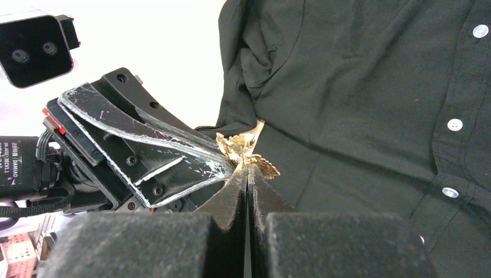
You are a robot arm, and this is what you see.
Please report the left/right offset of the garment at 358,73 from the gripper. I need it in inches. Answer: That's 4.8 inches to the right.
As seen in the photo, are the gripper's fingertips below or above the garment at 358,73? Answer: The gripper's fingertips appear below the garment at 358,73 in the photo.
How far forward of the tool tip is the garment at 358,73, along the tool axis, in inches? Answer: Roughly 6.1 inches.
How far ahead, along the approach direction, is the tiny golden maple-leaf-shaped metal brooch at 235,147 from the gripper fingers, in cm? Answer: I'd say 1.3 centimetres.
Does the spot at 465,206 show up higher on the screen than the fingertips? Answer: No.
